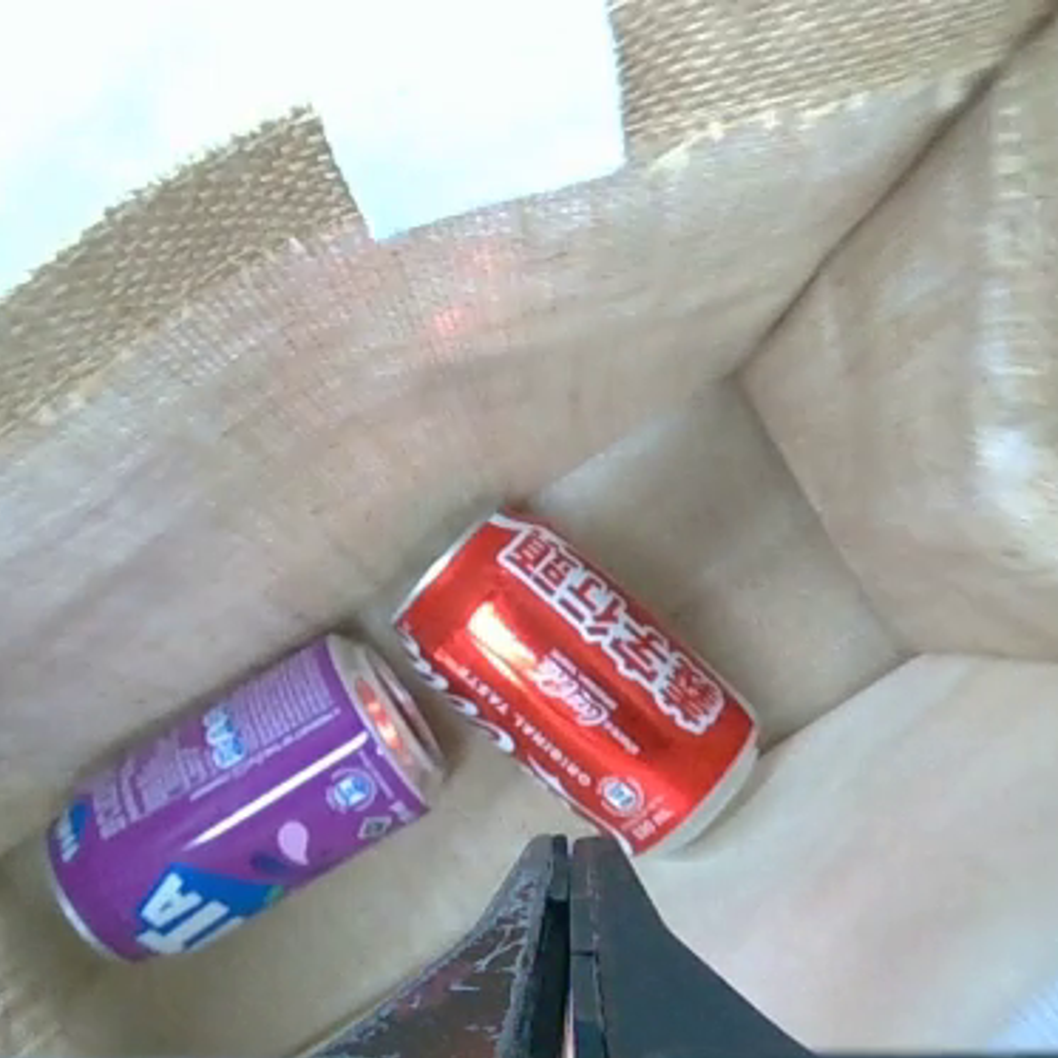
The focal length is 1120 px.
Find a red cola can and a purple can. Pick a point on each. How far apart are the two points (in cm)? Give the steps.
Red cola can: pixel (577, 685), depth ≈ 33.0 cm
Purple can: pixel (236, 804), depth ≈ 32.3 cm
Offset across the image ≈ 10.5 cm
Depth offset = 33.0 - 32.3 = 0.7 cm
Total distance = √(offset across the image² + depth offset²) = √(10.5² + 0.7²) = 10.5 cm
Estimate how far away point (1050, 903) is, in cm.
19.3
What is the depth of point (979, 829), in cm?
23.7
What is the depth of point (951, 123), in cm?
17.5
